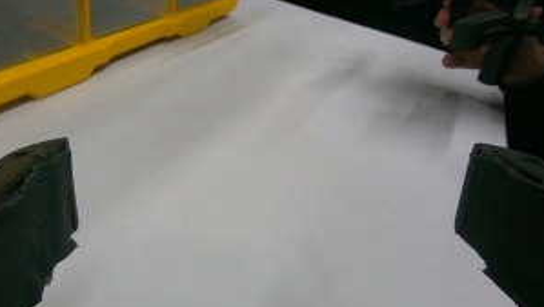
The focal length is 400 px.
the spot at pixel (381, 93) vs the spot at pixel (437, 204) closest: spot at pixel (437, 204)
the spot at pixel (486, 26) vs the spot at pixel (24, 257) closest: spot at pixel (24, 257)
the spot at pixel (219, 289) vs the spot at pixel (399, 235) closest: spot at pixel (219, 289)
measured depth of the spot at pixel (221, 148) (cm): 27.8
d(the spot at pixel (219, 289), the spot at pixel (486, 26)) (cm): 27.7
